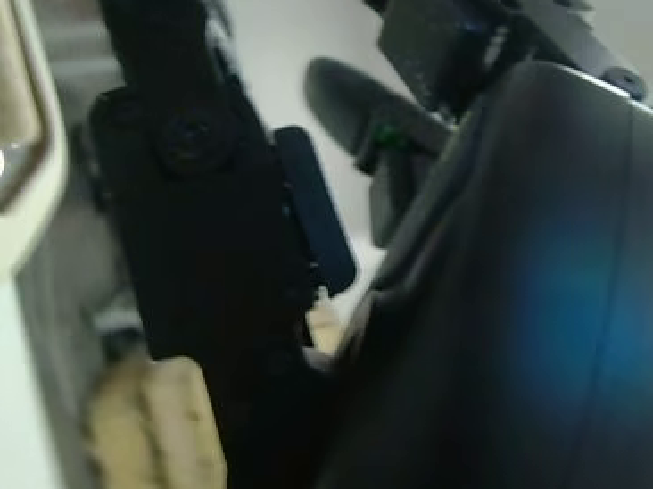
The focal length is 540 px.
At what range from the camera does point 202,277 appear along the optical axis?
73mm

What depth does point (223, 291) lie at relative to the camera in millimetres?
73

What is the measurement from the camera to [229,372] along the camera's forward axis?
0.072 meters

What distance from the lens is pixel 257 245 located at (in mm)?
73

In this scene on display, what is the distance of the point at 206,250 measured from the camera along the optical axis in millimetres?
73

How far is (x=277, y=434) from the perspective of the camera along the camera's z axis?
7.1 centimetres
